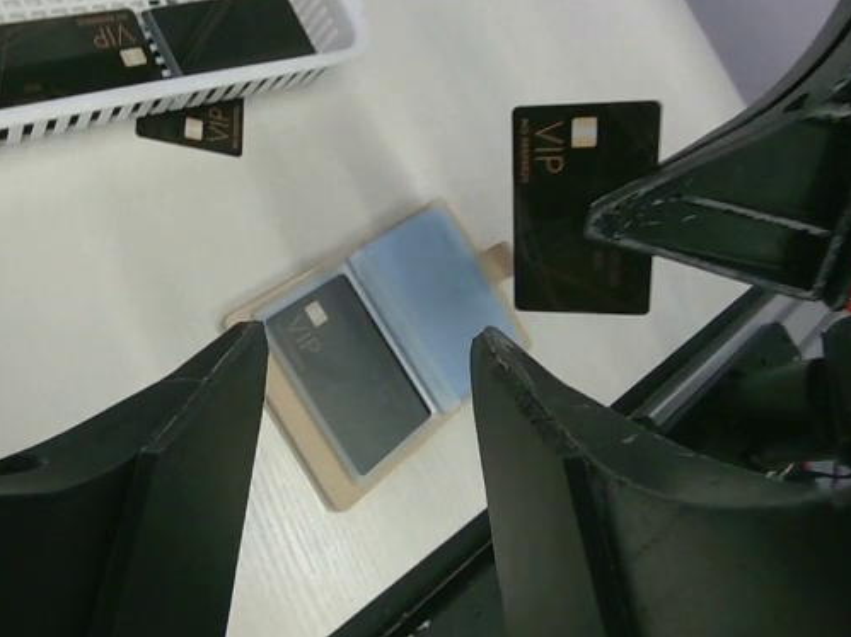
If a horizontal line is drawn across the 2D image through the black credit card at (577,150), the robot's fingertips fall below it.
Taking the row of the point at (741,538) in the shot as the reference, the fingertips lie above it.
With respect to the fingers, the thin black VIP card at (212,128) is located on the left.
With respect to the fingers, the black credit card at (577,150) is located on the right.
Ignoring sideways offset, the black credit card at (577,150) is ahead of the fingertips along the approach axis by 11.1 centimeters.
